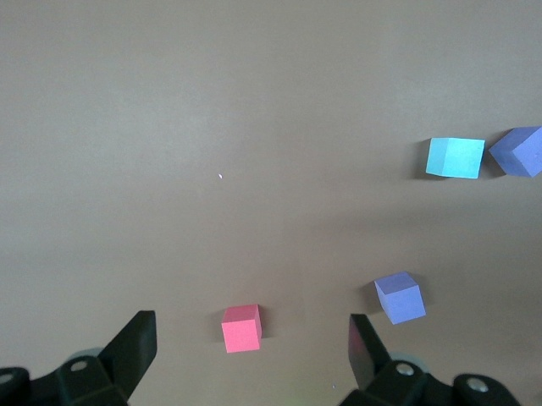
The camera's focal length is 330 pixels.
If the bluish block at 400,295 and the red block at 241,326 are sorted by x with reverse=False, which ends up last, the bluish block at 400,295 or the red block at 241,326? the bluish block
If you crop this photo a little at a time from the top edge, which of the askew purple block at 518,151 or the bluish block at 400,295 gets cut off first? the askew purple block
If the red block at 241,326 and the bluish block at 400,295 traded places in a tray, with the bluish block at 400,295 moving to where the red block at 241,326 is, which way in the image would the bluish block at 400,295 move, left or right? left
